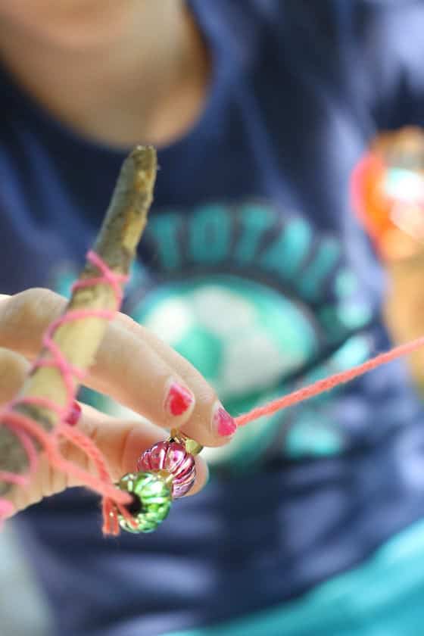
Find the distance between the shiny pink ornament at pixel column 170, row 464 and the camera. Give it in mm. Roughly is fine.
308 mm.
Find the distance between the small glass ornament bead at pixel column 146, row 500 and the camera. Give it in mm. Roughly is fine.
291 mm.
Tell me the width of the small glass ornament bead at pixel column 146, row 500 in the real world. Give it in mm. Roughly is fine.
15 mm.
